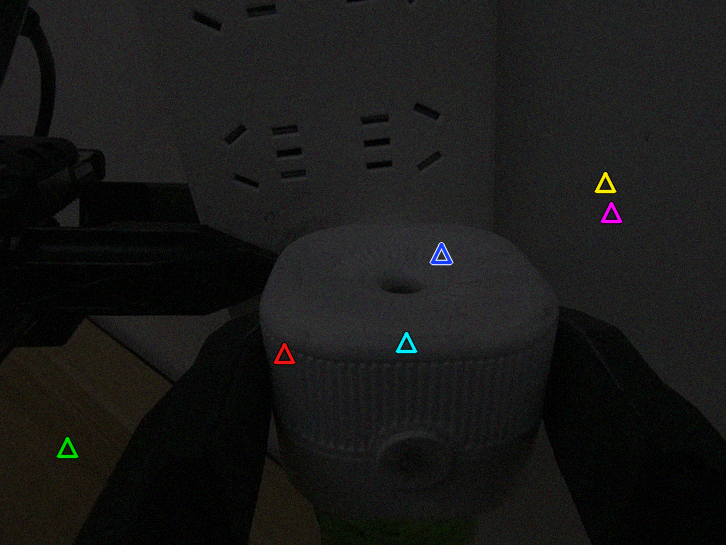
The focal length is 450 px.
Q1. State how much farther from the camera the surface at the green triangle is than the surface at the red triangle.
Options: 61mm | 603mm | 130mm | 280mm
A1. 280mm

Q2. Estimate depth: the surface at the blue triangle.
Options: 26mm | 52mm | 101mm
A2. 101mm

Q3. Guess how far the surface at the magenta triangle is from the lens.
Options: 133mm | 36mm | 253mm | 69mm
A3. 133mm

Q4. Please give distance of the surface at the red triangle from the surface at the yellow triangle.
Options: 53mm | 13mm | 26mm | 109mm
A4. 109mm

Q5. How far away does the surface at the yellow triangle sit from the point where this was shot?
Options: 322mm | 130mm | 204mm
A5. 130mm

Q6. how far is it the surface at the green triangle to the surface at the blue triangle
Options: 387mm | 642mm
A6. 387mm

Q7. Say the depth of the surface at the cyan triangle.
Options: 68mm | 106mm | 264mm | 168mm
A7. 68mm

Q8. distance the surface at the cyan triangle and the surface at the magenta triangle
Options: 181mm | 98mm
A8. 98mm

